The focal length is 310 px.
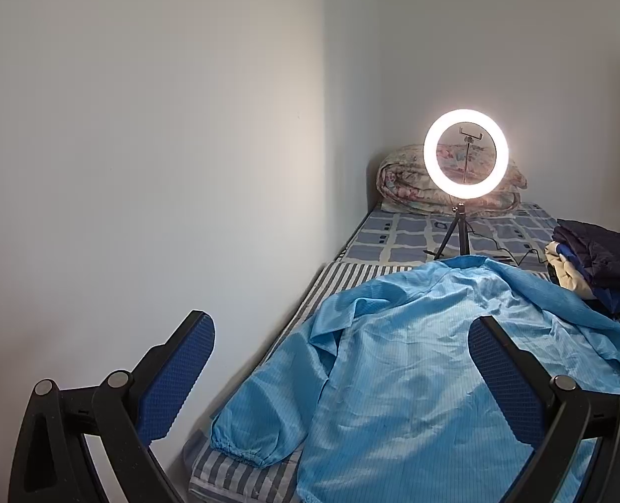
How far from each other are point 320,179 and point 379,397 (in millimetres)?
606

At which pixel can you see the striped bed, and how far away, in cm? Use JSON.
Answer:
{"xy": [237, 476], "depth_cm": 33.2}

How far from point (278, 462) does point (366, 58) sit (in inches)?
60.26

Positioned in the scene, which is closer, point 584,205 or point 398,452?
point 398,452

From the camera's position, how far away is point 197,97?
0.366m

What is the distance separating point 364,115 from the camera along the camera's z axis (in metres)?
1.286

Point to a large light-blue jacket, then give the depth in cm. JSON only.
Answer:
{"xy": [416, 391], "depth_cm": 45.0}

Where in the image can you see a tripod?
(465, 153)

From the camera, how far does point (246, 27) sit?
1.392ft

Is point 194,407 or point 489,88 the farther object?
point 489,88

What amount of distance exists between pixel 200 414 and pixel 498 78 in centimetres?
210.7

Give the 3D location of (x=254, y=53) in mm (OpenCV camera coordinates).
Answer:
(-111, -357, 464)

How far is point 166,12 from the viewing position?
26.3 cm

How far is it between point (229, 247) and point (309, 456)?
34.8 centimetres

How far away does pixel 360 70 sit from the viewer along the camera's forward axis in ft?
3.747

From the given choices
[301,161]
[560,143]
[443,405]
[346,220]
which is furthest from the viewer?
[560,143]

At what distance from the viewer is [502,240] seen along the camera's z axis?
3.749ft

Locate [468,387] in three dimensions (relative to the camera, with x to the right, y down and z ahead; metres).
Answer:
(0.261, 0.237, 0.426)

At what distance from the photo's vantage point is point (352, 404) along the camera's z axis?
43.7 cm

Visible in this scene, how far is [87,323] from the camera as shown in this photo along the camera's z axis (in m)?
0.251
